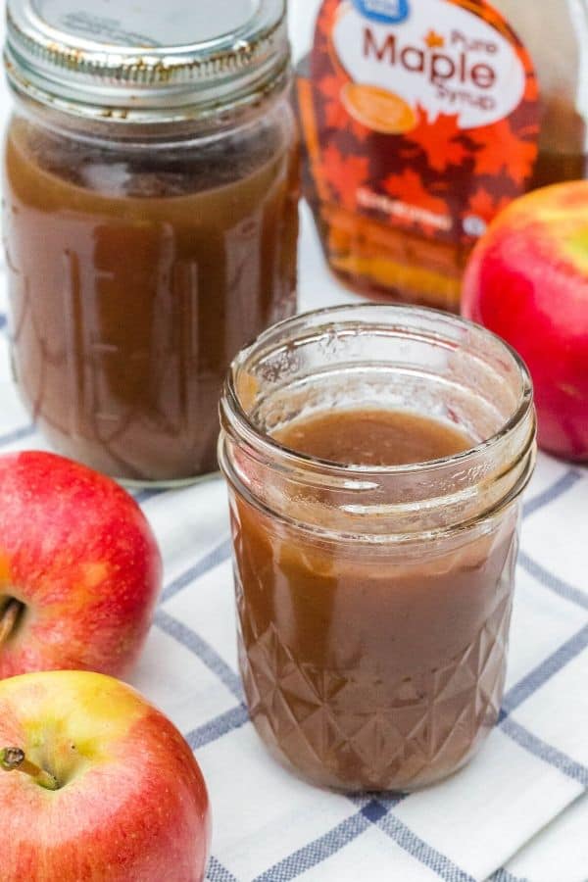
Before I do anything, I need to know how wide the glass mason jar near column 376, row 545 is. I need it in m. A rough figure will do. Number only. 0.06
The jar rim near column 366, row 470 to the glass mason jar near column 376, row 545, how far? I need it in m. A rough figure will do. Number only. 0.02
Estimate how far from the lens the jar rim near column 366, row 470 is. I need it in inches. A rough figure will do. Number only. 19
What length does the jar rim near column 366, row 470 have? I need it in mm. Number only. 68
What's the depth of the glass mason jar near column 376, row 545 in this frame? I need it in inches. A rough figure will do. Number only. 20
